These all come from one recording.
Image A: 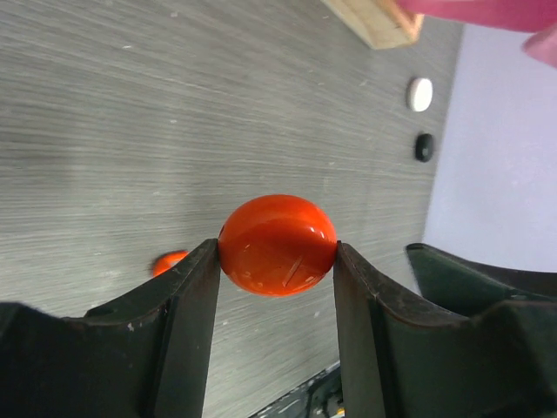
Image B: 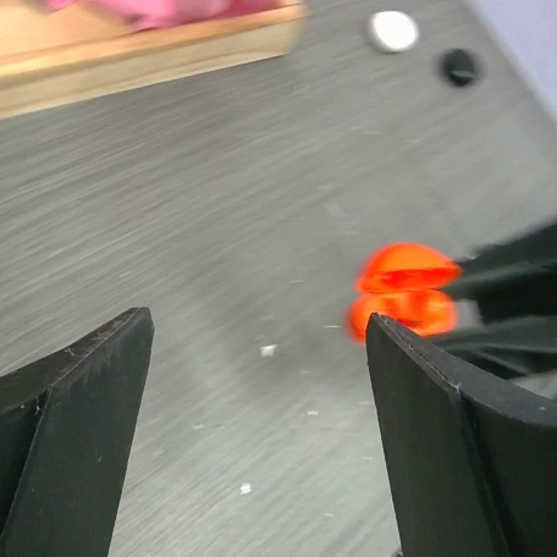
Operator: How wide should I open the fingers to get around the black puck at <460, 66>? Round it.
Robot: Looks like 2 inches.
